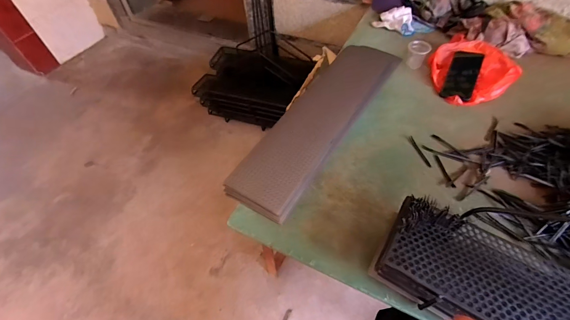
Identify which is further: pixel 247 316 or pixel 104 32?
pixel 104 32

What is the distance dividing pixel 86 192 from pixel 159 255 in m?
0.521

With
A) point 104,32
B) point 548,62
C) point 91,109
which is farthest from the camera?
point 104,32

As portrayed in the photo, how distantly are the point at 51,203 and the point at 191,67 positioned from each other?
96.9cm

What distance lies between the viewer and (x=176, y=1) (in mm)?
2008

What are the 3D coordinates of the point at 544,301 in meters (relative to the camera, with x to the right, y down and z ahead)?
(0.367, 0.199, 0.406)

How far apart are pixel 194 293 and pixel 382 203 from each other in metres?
0.796

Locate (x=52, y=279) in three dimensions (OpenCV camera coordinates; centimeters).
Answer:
(-85.9, 44.3, 111.8)

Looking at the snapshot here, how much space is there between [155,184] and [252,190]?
902mm

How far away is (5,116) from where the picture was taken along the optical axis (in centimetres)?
167.2

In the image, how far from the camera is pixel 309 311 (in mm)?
987

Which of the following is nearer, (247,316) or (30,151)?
(247,316)

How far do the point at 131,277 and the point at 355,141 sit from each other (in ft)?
3.161

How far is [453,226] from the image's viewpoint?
48.3cm

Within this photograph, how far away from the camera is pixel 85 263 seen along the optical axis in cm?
115.9

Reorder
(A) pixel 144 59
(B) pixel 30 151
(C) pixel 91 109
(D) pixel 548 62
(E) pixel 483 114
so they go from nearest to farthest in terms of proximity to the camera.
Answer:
(E) pixel 483 114, (D) pixel 548 62, (B) pixel 30 151, (C) pixel 91 109, (A) pixel 144 59

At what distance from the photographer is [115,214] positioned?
1.268 metres

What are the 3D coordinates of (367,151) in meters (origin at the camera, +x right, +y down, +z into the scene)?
(0.194, -0.021, 0.677)

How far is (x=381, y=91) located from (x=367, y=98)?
1.97 inches

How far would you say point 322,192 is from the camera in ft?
2.048

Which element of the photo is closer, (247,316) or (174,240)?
(247,316)

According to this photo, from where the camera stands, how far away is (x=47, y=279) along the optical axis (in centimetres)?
111.9

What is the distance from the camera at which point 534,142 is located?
624mm
